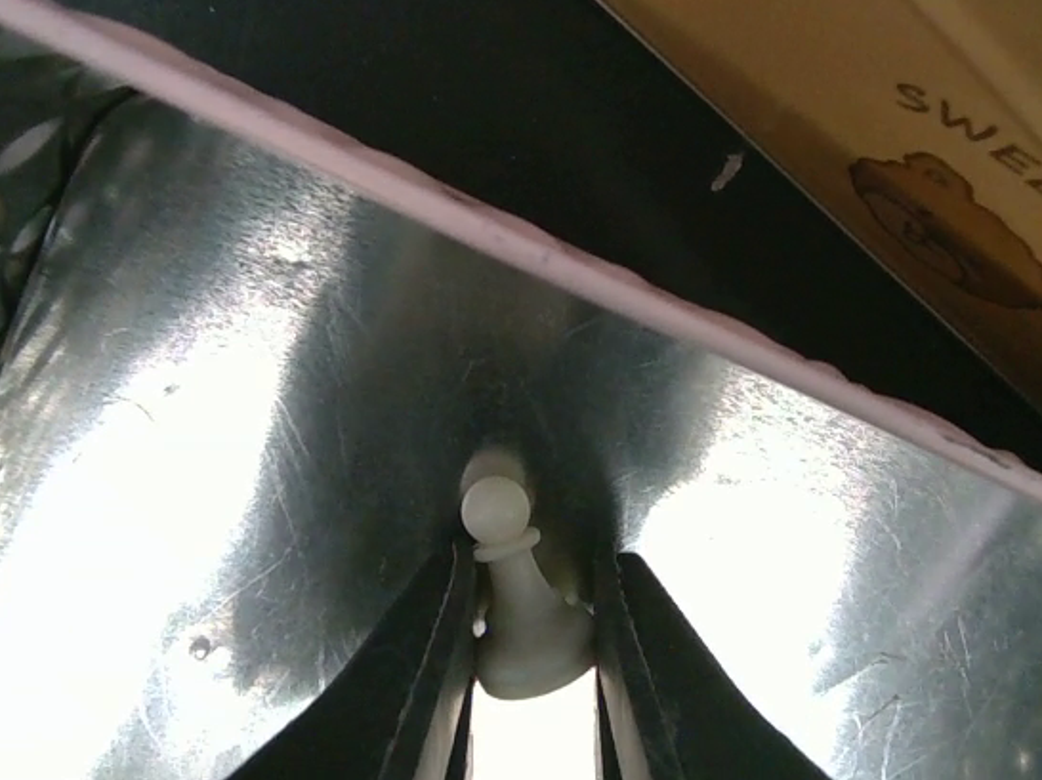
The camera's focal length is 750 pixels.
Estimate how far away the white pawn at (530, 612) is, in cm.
8.9
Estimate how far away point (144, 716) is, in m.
0.097
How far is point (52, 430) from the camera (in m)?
0.090
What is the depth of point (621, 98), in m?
0.091
